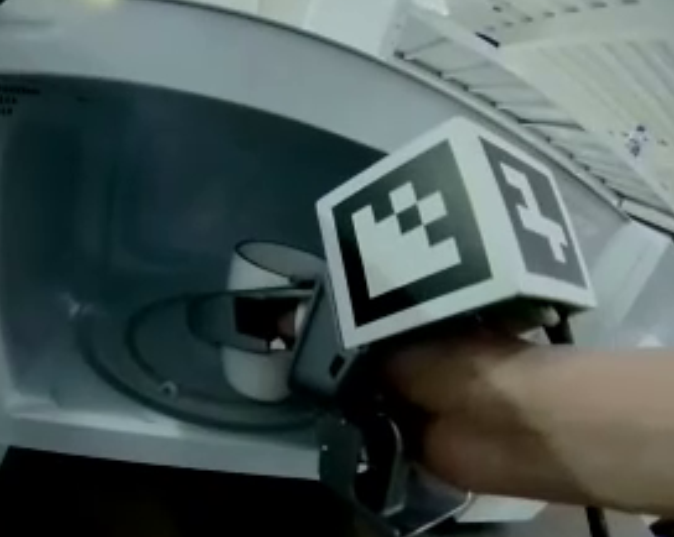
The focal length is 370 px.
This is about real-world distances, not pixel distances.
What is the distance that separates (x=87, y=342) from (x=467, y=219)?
0.827ft

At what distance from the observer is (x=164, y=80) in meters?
0.132

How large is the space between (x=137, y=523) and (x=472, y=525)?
0.250 meters

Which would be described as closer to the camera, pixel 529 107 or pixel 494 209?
pixel 494 209

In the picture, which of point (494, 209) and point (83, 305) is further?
point (83, 305)

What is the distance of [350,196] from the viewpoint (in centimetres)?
14.5

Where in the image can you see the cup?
[256,372]

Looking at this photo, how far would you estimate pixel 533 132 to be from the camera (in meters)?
2.013

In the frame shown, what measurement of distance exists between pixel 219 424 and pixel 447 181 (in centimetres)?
18.3

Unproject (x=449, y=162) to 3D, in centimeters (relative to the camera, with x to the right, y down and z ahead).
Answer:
(3.4, -3.4, 12.1)

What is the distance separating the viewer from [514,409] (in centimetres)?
11.2

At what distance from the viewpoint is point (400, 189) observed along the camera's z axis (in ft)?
0.430

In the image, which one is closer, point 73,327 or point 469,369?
point 469,369

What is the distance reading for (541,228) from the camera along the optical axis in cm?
11.9

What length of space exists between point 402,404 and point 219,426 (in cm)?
12.4

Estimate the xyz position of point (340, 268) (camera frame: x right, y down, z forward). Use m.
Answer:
(0.001, 0.000, 0.143)

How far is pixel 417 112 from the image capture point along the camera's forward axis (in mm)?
158

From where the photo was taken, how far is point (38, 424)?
15.6 cm

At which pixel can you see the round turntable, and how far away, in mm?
(152, 350), 257 mm
